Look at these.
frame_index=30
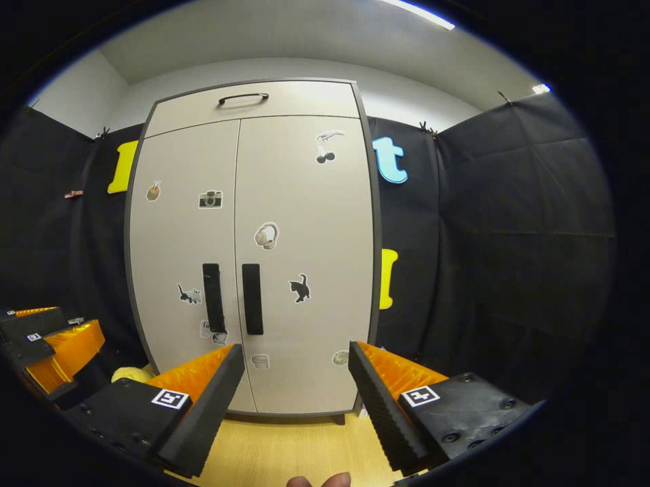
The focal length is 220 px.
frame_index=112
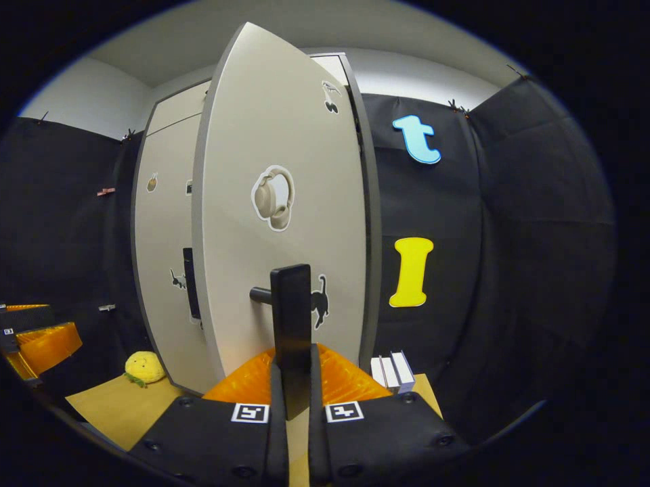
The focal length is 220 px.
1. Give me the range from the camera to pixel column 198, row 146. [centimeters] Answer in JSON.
{"result_cm": 10.2}
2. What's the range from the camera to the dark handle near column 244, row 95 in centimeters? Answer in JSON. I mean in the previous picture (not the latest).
{"result_cm": 39.0}
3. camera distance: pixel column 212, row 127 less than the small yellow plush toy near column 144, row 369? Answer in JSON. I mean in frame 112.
{"result": true}
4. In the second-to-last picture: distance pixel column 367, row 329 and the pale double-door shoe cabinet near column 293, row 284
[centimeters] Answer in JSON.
{"result_cm": 18.8}
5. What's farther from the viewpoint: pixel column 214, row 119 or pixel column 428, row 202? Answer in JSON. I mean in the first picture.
{"result": "pixel column 428, row 202"}
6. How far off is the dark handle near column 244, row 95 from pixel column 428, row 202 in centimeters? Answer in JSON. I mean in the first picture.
{"result_cm": 96.8}
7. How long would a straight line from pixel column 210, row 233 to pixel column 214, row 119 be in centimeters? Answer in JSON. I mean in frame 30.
{"result_cm": 32.0}
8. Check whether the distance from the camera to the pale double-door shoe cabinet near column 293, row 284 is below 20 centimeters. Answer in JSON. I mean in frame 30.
{"result": false}
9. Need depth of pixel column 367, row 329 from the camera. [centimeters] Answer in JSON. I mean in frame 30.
{"result_cm": 41.1}
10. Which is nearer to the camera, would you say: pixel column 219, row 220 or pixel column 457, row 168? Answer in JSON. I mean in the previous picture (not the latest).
{"result": "pixel column 219, row 220"}
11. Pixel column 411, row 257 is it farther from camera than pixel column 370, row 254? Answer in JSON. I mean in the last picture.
{"result": true}
